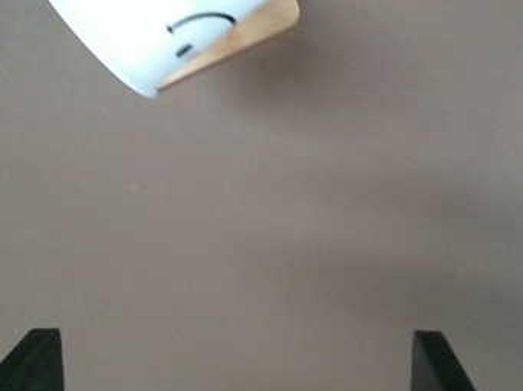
I need to know whether the cup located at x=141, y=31 is less than 290mm from the hand's fingertips.
yes

